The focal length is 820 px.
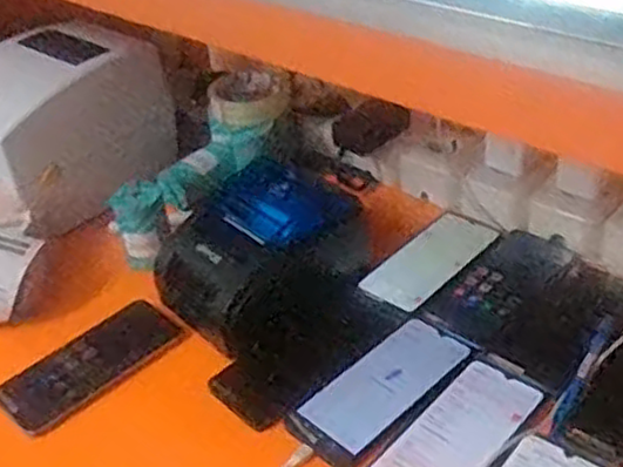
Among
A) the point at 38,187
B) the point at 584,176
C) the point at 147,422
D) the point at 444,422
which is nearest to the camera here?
the point at 444,422

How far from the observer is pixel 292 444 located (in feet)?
2.14

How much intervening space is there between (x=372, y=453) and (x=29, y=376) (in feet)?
1.08

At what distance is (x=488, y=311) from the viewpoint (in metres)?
0.73

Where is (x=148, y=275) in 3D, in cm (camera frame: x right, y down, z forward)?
(-16.4, 4.2, 82.6)

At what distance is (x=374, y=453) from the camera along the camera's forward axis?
2.054 feet

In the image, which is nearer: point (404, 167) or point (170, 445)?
point (170, 445)

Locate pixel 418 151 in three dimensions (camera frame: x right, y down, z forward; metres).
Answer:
(0.117, -0.089, 0.887)

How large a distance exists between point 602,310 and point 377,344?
0.20 meters

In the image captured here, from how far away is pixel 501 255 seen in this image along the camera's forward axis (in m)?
0.78

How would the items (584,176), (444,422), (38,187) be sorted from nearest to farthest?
1. (444,422)
2. (584,176)
3. (38,187)

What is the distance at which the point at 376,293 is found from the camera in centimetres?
76.4

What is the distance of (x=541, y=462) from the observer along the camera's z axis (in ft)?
1.92

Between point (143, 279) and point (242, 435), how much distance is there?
0.22 meters

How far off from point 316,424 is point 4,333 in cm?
32.8

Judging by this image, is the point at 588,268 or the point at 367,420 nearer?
the point at 367,420

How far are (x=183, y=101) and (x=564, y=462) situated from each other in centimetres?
56.8

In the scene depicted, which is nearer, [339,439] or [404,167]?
[339,439]

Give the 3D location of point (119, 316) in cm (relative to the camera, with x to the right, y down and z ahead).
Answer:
(-18.5, 8.0, 79.2)

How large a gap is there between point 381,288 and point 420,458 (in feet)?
0.65

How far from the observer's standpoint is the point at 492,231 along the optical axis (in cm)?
81.2

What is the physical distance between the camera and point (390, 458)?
24.36 inches

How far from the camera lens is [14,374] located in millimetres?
753
